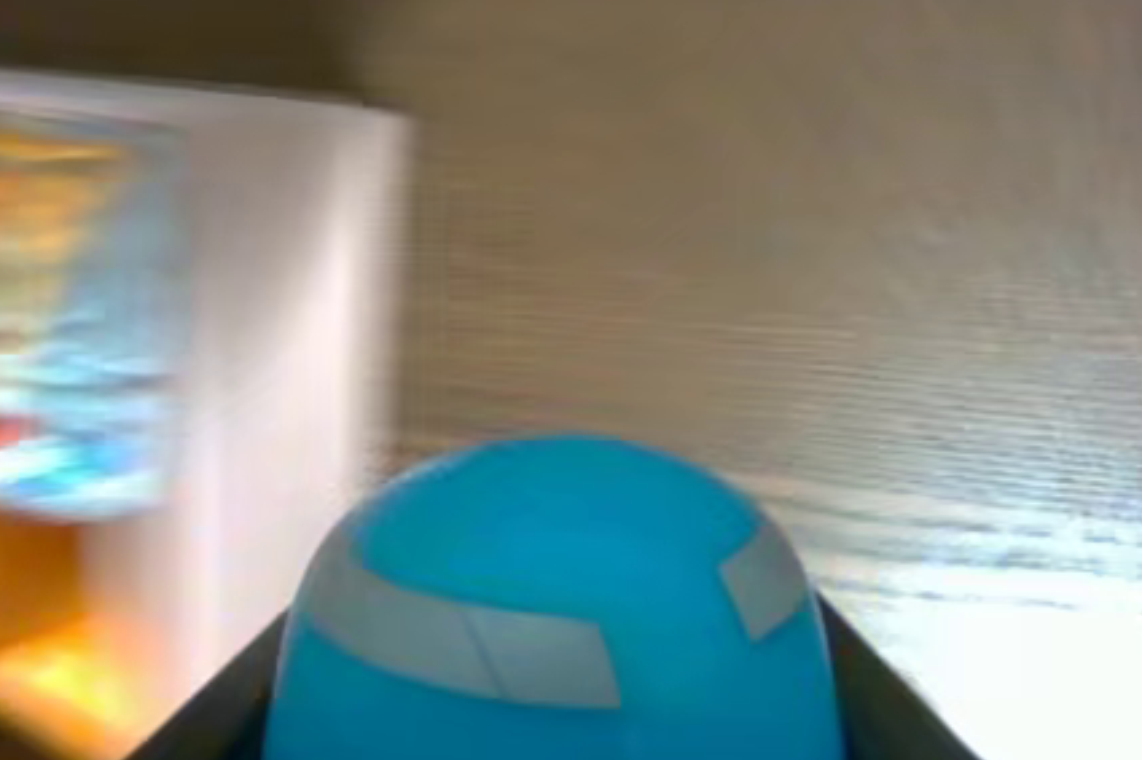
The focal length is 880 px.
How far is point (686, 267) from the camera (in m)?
0.21
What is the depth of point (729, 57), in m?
0.20
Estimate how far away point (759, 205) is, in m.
0.21
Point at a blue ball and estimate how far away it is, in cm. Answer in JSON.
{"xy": [554, 645], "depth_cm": 6.1}
